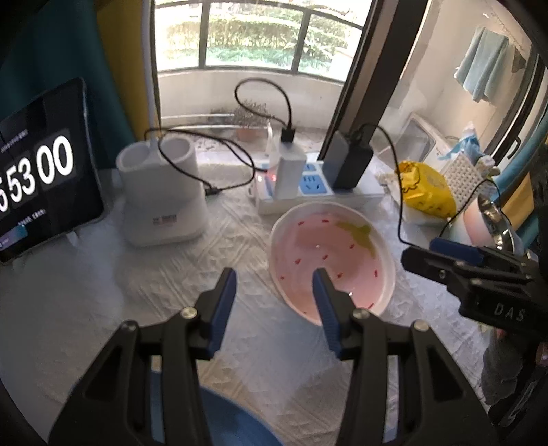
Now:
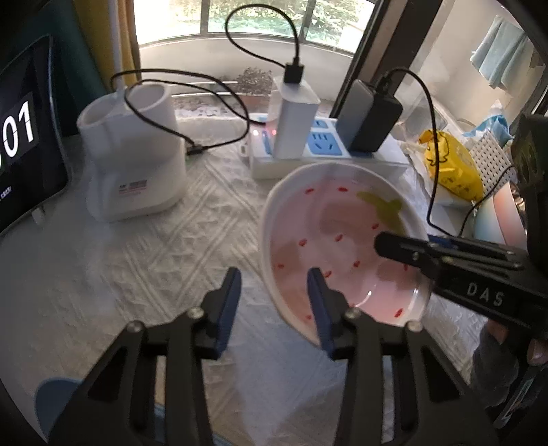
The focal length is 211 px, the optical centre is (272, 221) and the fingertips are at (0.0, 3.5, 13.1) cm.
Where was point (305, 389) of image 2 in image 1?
[305, 371]
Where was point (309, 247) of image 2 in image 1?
[303, 264]
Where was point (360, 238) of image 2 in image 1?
[341, 256]
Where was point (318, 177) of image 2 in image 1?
[308, 213]
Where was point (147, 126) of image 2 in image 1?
[178, 173]
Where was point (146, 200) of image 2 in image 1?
[177, 231]
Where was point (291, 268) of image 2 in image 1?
[290, 279]
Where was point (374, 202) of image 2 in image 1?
[350, 229]
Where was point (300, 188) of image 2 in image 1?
[295, 221]
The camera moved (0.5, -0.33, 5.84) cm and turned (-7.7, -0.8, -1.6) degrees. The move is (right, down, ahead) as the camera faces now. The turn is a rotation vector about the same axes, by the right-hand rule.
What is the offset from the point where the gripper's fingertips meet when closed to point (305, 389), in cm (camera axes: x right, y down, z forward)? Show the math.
In image 1: (305, 371)
Lens distortion: too large to triangulate
Depth by eye ≈ 11.2 cm
Right of the camera ≈ 2.3 cm
Down from the camera ≈ 11.8 cm
Offset = (right, down, depth) − fingertips = (2.3, 11.8, 11.2) − (0.0, 3.5, 13.1) = (2.3, 8.3, -1.9) cm
Between the fingers? no
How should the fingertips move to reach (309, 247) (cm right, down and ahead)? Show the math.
In image 1: (303, 264)
Lens distortion: too large to triangulate
Depth by eye ≈ 15.7 cm
Right of the camera = (x − centre x) × depth ÷ focal length = (309 − 272) × 15.7 ÷ 211 = 2.8 cm
Down from the camera = (y − centre y) × depth ÷ focal length = (247 − 221) × 15.7 ÷ 211 = 1.9 cm
Offset = (right, down, depth) − fingertips = (2.8, 1.9, 15.7) − (0.0, 3.5, 13.1) = (2.8, -1.6, 2.6) cm
Between the fingers? no
